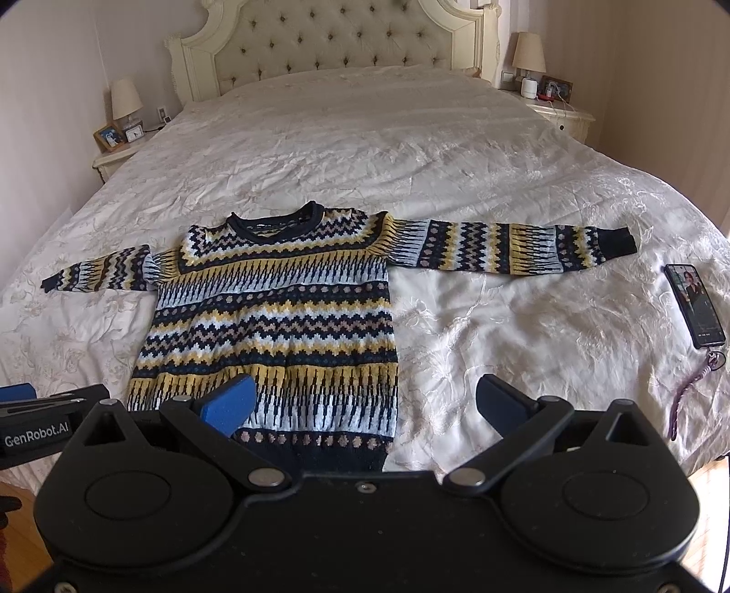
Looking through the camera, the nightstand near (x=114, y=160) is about 140.5 cm away.
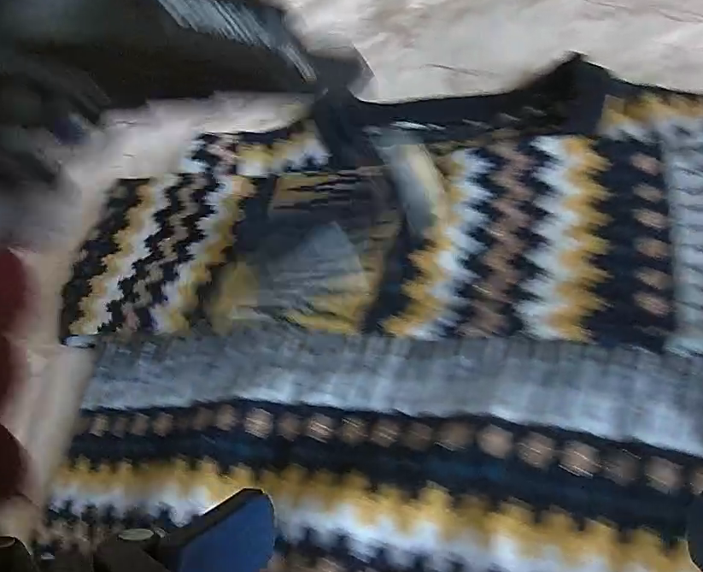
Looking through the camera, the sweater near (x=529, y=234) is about 29.5 cm away.
